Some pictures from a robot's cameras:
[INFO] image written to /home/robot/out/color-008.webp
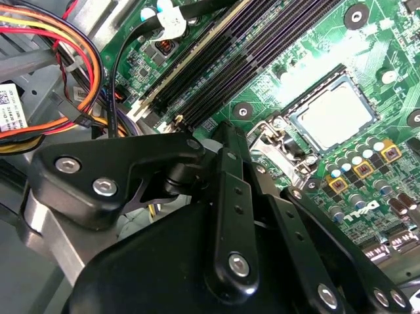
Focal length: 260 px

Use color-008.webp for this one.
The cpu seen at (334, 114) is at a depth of 0.152 m.
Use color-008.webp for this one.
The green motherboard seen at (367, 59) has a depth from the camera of 0.142 m.
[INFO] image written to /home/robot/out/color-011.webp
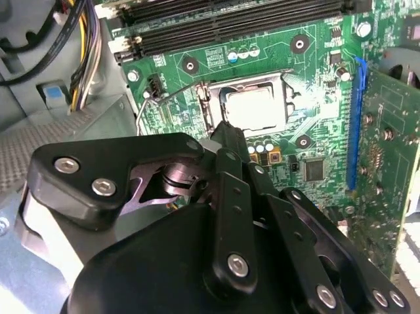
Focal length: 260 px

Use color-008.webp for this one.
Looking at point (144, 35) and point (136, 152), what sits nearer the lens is point (136, 152).
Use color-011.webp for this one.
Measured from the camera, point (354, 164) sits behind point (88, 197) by 0.137 m.
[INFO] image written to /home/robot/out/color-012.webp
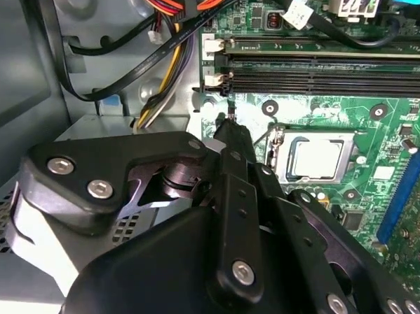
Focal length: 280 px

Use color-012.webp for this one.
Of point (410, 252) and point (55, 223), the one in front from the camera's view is point (55, 223).
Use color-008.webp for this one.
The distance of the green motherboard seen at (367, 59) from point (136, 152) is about 0.134 m.
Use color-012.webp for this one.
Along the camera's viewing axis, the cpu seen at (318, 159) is 0.211 m out.
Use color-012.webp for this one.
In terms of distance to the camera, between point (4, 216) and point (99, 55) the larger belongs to point (99, 55).
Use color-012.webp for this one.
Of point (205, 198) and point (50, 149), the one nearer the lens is point (50, 149).
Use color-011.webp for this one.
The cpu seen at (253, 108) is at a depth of 0.192 m.
